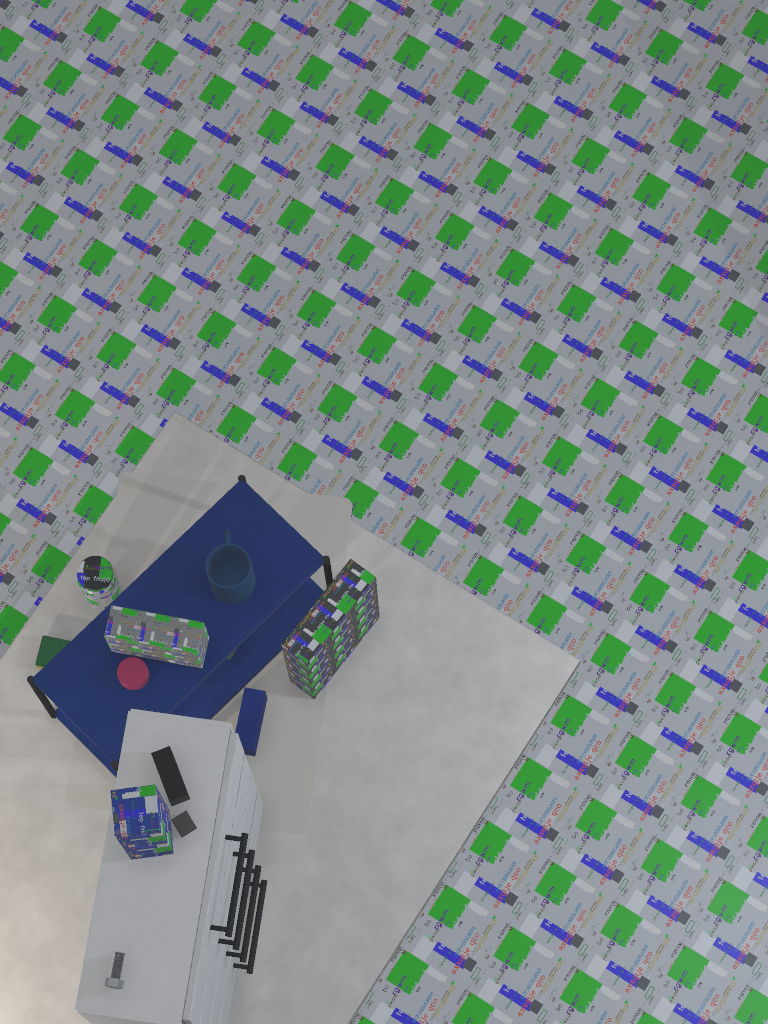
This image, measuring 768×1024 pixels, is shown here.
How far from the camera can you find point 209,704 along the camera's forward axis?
4.805 metres

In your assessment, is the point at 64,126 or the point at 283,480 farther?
the point at 64,126

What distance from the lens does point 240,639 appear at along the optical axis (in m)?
4.563

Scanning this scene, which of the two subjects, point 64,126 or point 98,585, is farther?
point 64,126

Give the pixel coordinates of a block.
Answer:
(170,776)

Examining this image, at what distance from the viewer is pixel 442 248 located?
19.446 ft

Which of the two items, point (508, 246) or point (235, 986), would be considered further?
point (508, 246)

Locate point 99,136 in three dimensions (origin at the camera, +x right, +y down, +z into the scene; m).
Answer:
(-0.645, -0.852, 6.024)

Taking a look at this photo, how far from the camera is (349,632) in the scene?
4705mm

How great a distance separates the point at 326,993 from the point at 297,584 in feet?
2.385

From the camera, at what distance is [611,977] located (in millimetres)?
5454

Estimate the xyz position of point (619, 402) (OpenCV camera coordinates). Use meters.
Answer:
(0.516, -0.240, 5.814)

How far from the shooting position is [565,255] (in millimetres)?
5916

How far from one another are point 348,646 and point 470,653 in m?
0.230

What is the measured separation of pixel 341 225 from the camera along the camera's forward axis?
5948 millimetres

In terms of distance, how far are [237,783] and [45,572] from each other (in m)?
1.578

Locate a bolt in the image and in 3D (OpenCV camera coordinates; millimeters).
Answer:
[116, 972], at (-406, 699, 4030)

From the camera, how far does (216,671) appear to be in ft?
15.823

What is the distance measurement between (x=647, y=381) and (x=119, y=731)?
178.8 cm
